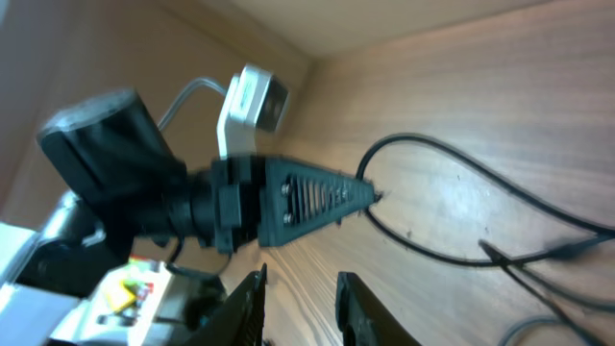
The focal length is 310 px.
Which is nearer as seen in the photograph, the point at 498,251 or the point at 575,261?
the point at 575,261

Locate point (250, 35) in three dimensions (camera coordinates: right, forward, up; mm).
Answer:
(-162, 934, 412)

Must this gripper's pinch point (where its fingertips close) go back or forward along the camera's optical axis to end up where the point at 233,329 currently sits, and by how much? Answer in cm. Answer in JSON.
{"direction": "back", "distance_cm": 3.4}

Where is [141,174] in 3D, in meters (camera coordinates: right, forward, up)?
(-0.121, 0.231, -0.002)

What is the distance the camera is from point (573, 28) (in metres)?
0.393

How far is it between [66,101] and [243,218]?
2.741 feet

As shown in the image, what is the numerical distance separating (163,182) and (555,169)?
0.415 meters

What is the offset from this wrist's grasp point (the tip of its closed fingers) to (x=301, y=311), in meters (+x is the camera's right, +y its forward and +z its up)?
(-0.006, 0.540, -0.251)

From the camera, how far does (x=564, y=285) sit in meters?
0.314

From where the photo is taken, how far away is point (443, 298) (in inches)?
16.10

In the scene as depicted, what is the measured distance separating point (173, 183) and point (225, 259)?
2.815ft

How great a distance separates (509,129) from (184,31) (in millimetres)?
825

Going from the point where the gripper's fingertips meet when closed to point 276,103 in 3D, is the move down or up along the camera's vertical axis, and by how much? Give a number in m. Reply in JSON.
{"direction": "up", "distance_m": 0.089}

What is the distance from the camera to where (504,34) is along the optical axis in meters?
0.472

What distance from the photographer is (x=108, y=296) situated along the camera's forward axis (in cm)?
219.2

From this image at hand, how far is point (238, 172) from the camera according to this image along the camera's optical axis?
205mm

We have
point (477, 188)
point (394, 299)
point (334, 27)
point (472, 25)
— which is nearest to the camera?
point (477, 188)

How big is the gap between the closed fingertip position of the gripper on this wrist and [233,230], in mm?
118

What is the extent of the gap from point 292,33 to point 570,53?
27.20 inches

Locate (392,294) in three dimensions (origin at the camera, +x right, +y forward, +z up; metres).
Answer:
(0.135, 0.474, -0.187)

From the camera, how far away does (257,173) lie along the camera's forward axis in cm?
21.3

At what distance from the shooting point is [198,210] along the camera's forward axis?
0.232 meters

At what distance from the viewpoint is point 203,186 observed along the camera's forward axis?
23.5 cm

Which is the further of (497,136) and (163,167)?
(497,136)

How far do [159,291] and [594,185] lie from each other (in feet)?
7.450

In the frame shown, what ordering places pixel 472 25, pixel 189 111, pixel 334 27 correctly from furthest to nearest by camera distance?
pixel 189 111 → pixel 334 27 → pixel 472 25

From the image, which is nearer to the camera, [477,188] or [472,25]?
[477,188]
